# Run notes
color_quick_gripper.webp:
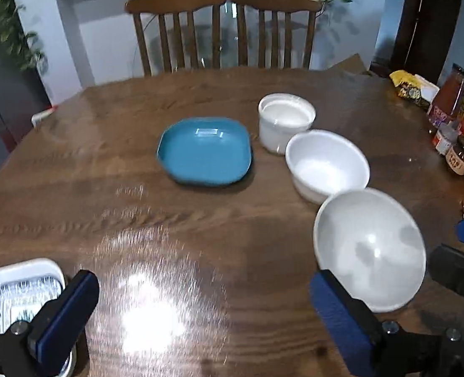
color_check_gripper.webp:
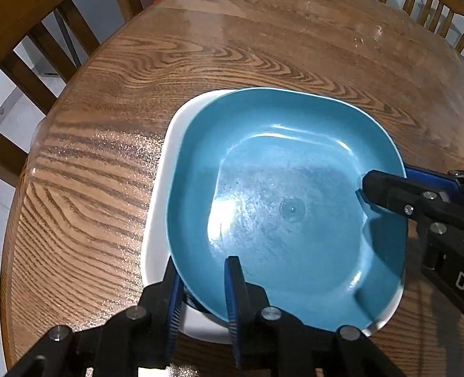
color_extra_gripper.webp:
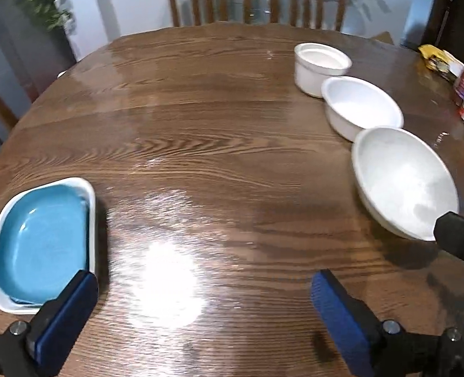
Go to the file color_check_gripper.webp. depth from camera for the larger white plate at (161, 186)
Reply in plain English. Estimated at 12.5 centimetres.
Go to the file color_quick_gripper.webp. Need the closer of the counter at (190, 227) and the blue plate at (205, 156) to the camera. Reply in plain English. The counter.
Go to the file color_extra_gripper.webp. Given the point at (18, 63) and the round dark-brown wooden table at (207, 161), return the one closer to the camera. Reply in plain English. That would be the round dark-brown wooden table at (207, 161).
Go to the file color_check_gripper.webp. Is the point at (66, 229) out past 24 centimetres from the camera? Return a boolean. false
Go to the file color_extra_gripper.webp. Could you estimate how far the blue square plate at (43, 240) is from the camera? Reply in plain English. Approximately 21.6 centimetres.
